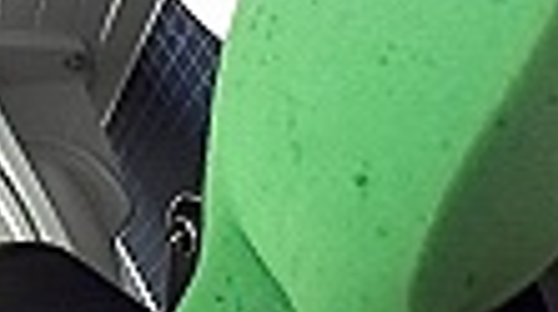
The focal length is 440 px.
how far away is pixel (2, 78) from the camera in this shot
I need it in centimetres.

roughly 90.4 centimetres

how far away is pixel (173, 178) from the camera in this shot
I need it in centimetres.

roughly 117.7 centimetres

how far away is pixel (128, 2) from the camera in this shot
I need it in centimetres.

roughly 99.1 centimetres

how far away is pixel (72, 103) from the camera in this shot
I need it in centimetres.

roughly 101.9 centimetres

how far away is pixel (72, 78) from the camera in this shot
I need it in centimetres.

roughly 102.9 centimetres

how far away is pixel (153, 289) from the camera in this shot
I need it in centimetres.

roughly 139.5 centimetres

